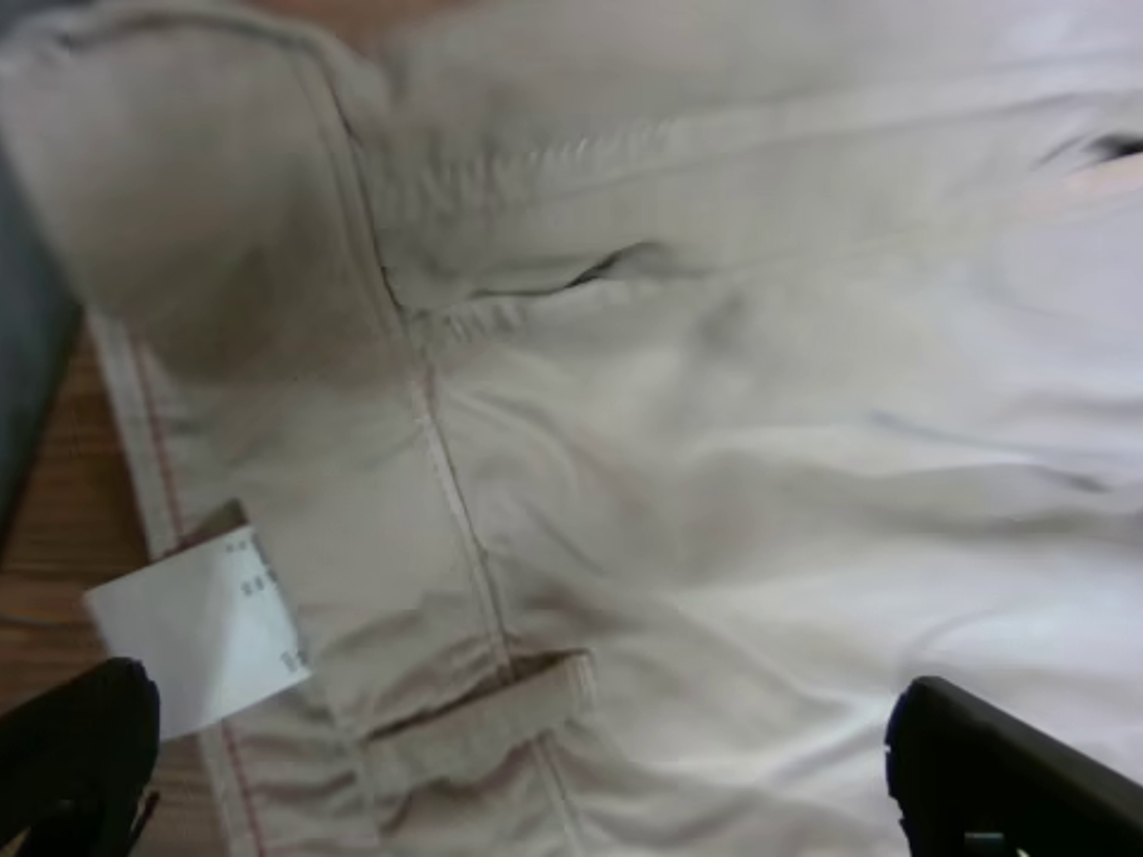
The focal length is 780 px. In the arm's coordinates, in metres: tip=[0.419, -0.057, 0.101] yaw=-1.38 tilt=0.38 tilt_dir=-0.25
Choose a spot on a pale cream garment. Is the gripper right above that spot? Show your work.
Pale cream garment: pixel (708, 322)
Spot straight below the gripper: (458, 522)
Gap right in the picture ≈ 0.060 m
Gap up in the picture ≈ 0.049 m
Picture right, in the arm's axes = (cos(yaw), sin(yaw)) = (cos(-1.38), sin(-1.38)) = (0.190, -0.982)
Picture up, in the arm's axes = (-sin(yaw), cos(yaw)) = (0.982, 0.190)
Move = gap right · picture right + gap up · picture up = 0.060 · (0.190, -0.982) + 0.049 · (0.982, 0.190) = (0.060, -0.050) m
Target = tip + move = (0.419, -0.057) + (0.060, -0.050) = (0.479, -0.107) m
Length of the move = √(0.060² + (-0.050)²) = 0.078 m
Lined up (within 0.02 m)? 0.078 ≥ 0.02, so no
